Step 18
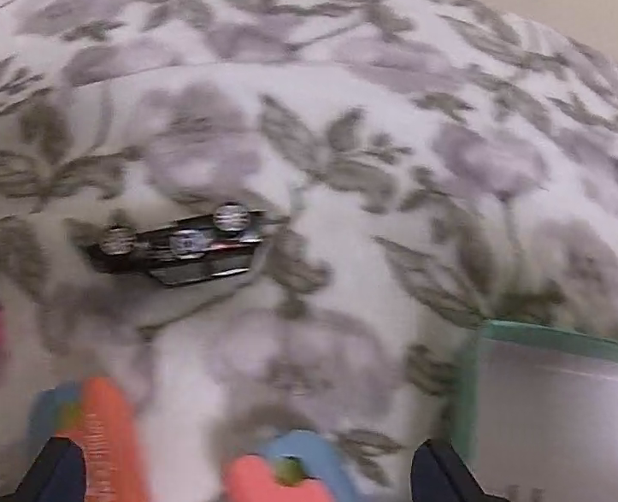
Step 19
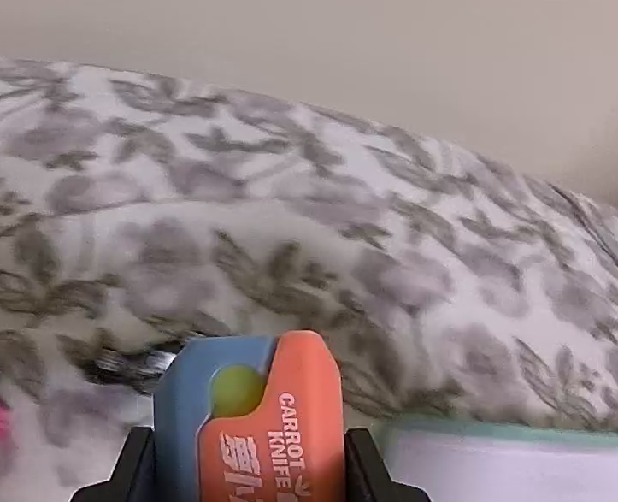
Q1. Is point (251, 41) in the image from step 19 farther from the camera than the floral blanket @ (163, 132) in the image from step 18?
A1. Yes.

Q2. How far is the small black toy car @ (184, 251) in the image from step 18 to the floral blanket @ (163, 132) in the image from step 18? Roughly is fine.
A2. Approx. 3 inches.

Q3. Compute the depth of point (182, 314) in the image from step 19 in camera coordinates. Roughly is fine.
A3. Approx. 12 inches.

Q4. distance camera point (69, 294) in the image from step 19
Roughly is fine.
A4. Approx. 11 inches.

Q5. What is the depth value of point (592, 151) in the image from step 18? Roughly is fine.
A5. Approx. 12 inches.

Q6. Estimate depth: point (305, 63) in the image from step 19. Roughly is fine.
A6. Approx. 16 inches.

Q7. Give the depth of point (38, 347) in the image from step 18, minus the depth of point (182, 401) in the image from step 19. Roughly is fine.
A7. 4 inches.

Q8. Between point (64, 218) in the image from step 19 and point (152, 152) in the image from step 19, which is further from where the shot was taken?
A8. Point (152, 152) in the image from step 19.

